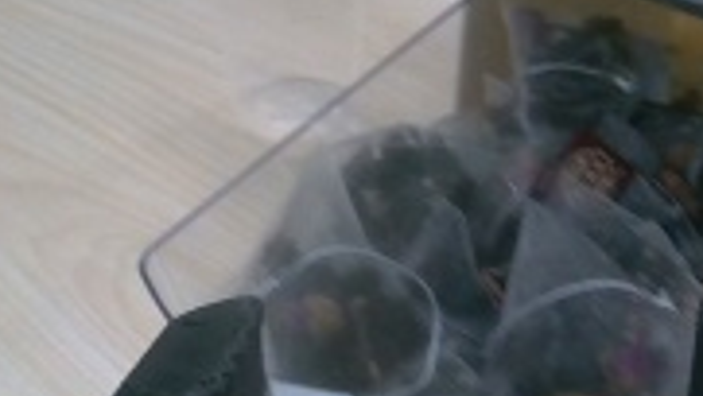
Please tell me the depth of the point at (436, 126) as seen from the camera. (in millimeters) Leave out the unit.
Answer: 239
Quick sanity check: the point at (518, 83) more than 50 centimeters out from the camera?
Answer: nope
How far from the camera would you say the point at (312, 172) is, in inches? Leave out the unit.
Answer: 8.8
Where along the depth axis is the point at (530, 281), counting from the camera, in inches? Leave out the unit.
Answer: 7.0
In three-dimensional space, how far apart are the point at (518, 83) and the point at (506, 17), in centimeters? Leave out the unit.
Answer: 2.4
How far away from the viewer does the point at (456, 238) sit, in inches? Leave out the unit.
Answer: 8.7
